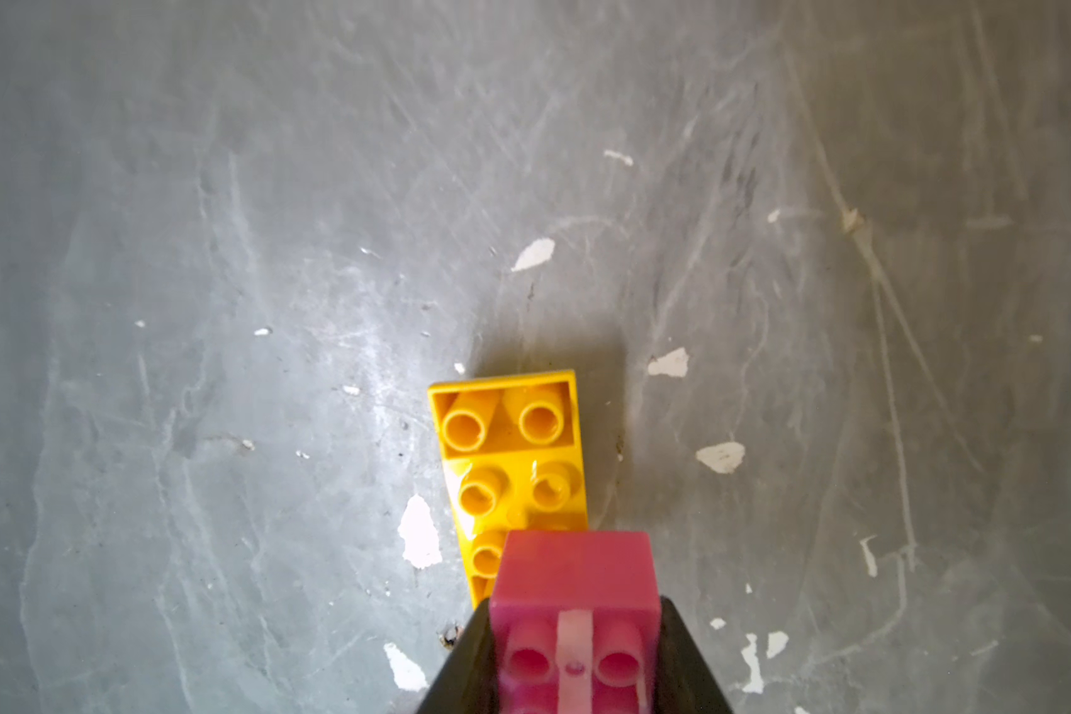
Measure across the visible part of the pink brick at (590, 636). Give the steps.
Real span ≈ 3.0 cm
Edges: (494, 635), (657, 638)
Apparent span = √((657 − 494)² + (638 − 635)²) = 163 px
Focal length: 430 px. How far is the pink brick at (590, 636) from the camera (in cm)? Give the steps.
Depth = focal length × real span ÷ apparent span = 430 × 3.0 ÷ 163 = 7.9 cm
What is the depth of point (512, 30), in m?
0.09
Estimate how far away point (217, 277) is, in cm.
10.7
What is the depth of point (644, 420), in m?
0.12
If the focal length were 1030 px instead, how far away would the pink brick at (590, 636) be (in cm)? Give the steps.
Depth = focal length × real span ÷ apparent span = 1030 × 3.0 ÷ 163 = 19.0 cm
